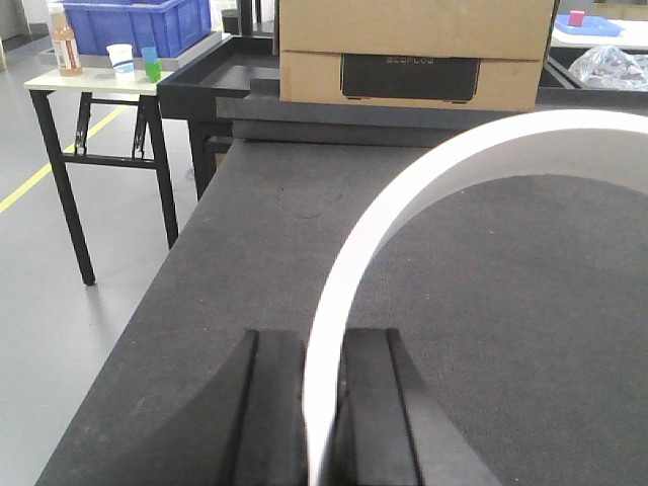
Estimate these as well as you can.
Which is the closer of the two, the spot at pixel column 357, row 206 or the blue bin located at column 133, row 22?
The spot at pixel column 357, row 206
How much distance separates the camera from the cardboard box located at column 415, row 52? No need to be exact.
About 95 centimeters
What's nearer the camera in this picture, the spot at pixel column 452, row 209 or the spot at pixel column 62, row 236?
The spot at pixel column 452, row 209
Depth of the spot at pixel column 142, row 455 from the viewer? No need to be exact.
About 7 centimeters
